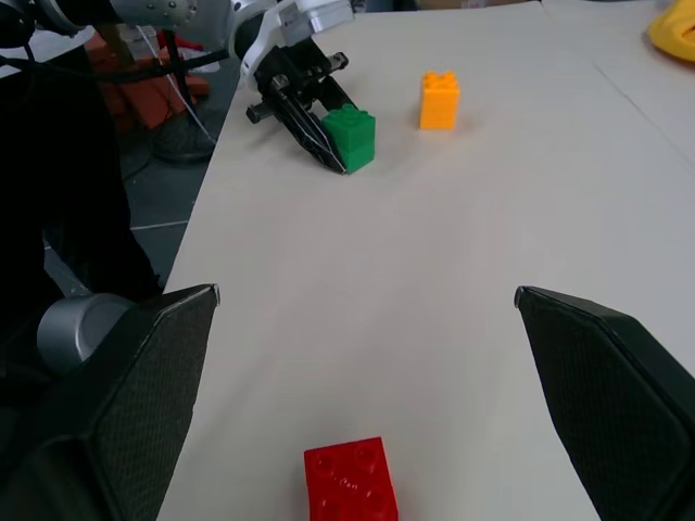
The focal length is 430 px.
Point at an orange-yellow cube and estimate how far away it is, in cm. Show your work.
Position in the image: (438, 100)
Endpoints: (437, 130), (441, 73)
Size in pixels = √((441 - 437)² + (130 - 73)²) = 57 px
True size ≈ 4.6 cm
Depth = focal length × true size / size in pixels = 430 × 4.6 / 57 = 34.7 cm
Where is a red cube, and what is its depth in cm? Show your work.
Position in the image: (350, 478)
Endpoints: (307, 487), (390, 478)
Size in pixels = √((390 - 307)² + (487 - 478)²) = 83 px
True size ≈ 2.9 cm
Depth = focal length × true size / size in pixels = 430 × 2.9 / 83 = 15.0 cm
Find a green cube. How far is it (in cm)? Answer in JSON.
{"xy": [350, 136], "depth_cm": 31.9}
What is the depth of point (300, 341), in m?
0.236
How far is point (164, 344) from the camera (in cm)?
7.3
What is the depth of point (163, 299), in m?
0.084
